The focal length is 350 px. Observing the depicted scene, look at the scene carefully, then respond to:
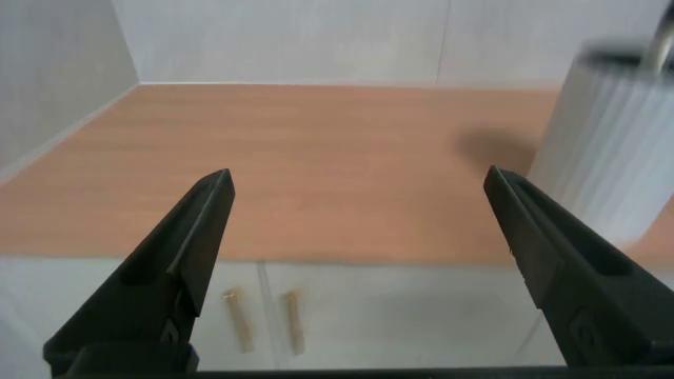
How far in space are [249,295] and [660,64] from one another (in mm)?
554

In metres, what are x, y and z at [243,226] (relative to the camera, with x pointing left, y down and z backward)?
(0.119, 0.045, -0.441)

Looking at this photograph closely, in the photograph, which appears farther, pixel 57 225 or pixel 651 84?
pixel 57 225

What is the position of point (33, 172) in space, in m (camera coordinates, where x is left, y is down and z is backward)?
(0.500, -0.031, -0.557)

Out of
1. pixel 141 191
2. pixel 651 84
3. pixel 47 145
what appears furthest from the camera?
pixel 47 145

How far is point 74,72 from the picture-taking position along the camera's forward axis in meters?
0.692

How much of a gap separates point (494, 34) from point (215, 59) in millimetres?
695

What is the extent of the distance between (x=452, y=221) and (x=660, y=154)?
225 mm

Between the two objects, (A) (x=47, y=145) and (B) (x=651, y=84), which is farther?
(A) (x=47, y=145)

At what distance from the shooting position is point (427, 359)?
1.958 feet

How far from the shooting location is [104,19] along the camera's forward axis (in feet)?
2.539

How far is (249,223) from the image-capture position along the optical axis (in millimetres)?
446

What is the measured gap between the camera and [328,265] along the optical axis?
0.431m

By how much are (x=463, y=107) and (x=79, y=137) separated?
0.796 m

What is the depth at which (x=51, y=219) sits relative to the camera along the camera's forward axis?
1.511 feet

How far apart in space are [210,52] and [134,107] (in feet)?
0.752

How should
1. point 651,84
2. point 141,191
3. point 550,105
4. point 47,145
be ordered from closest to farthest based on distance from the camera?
point 651,84 → point 141,191 → point 47,145 → point 550,105

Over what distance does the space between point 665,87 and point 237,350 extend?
0.662 m

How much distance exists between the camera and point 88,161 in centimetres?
58.2

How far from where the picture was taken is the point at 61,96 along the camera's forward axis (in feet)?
2.172

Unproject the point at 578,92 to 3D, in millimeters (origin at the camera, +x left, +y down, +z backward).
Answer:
(-269, -110, -377)

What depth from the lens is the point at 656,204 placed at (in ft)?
1.284

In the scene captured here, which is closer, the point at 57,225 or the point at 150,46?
the point at 57,225
